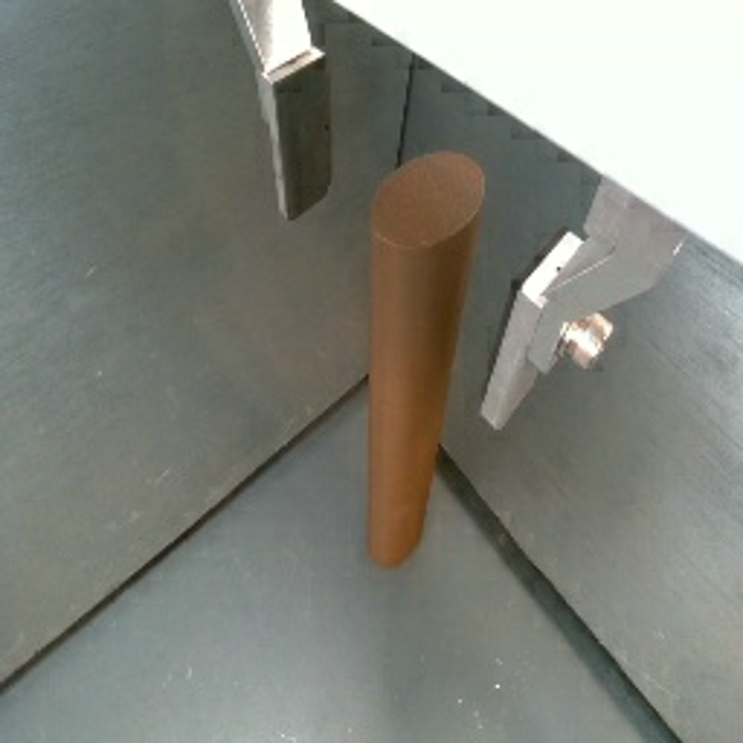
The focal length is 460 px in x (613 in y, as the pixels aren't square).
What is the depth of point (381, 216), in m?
0.109
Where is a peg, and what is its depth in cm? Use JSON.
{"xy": [413, 364], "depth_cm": 12.6}
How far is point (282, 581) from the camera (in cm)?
21.9
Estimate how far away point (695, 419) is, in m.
0.181
